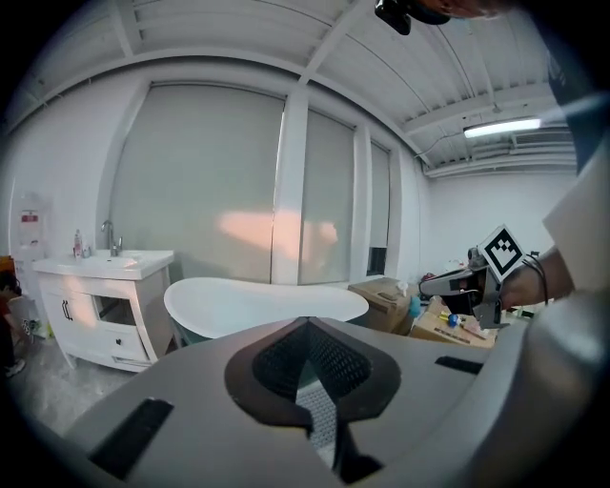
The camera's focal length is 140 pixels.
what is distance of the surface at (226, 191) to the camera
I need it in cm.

110.9

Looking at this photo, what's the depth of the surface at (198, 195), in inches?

39.5

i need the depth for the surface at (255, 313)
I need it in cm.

96.5

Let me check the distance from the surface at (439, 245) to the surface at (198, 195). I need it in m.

4.121

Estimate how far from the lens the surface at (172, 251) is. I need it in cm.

84.3

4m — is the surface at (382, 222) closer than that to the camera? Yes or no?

Yes.

